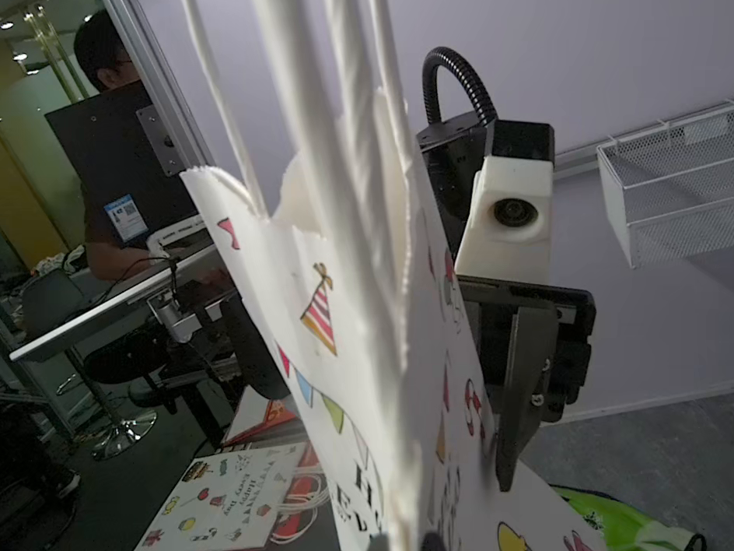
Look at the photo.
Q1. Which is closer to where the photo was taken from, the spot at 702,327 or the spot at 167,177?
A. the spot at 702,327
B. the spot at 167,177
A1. A.

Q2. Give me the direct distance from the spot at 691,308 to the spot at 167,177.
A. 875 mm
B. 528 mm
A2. A.

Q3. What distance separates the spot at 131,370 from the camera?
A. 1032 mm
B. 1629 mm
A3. B.

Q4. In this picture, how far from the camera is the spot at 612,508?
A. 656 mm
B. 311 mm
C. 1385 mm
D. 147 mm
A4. A.

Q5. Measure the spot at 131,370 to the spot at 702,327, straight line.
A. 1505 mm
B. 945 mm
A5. A.

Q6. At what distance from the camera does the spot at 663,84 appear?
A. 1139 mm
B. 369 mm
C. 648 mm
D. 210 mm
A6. C.

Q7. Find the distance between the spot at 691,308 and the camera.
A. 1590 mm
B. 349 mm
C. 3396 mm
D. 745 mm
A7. D.

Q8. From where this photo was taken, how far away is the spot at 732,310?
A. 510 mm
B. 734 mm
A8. B.

